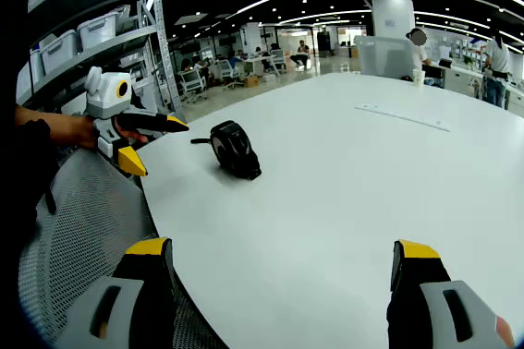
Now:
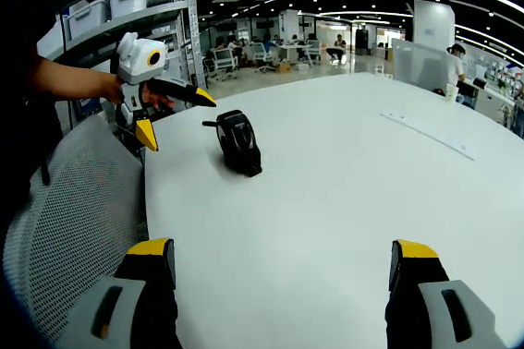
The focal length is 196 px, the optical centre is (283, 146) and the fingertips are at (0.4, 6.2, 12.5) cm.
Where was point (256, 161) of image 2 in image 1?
[255, 164]
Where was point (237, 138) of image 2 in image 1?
[234, 145]
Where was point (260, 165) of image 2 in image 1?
[259, 168]
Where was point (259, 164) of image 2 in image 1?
[258, 167]
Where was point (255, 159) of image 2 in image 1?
[254, 162]
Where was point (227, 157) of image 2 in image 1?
[226, 165]
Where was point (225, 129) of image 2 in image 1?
[222, 139]
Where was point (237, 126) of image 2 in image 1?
[233, 134]
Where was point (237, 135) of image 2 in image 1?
[235, 142]
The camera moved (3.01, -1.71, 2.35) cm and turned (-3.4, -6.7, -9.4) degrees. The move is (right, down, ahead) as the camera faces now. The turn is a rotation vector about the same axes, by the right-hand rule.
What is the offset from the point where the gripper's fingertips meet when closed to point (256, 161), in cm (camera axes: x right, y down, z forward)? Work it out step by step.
In image 1: (255, 164)
Lens distortion: small
Without the rotation = (255, 164) rotated by (3.4, 6.7, 9.4) degrees = (276, 149)
Shift in x = 276 - 256 = 20 px
Pixels from centre = 276 - 283 = -7 px
Depth = (focal length * move right - pixels from centre * move ahead) / shift = (196 * 3.01 - (-7) * 2.35) / 20 = (589.96 - (-16.45)) / 20 = 606.41 / 20 = 30.3 cm
Right of the camera = (x - centre x) * depth / focal length = (256 - 283) * 30.3 / 196 = -4.2 cm
Down from the camera = (y - centre y) * depth / focal length = (161 - 146) * 30.3 / 196 = 2.3 cm
From the fingertips = (right, down, depth) - fingertips = (-4.2, 2.3, 30.3) - (0.4, 6.2, 12.5) = (-4.6, -3.9, 17.8) cm
Is that point where the fingertips would close? no
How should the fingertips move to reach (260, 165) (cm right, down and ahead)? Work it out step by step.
In image 1: (259, 168)
Lens distortion: small
Without the rotation = (259, 168) rotated by (3.4, 6.7, 9.4) degrees = (280, 154)
Shift in x = 280 - 260 = 20 px
Pixels from centre = 280 - 283 = -3 px
Depth = (focal length * move right - pixels from centre * move ahead) / shift = (196 * 3.01 - (-3) * 2.35) / 20 = (589.96 - (-7.05)) / 20 = 597.01 / 20 = 29.9 cm
Right of the camera ~ -3.7 cm
Down from the camera ~ 3.0 cm
From the fingertips = (right, down, depth) - fingertips = (-3.7, 3.0, 29.9) - (0.4, 6.2, 12.5) = (-4.1, -3.2, 17.4) cm
Is that point where the fingertips would close? no
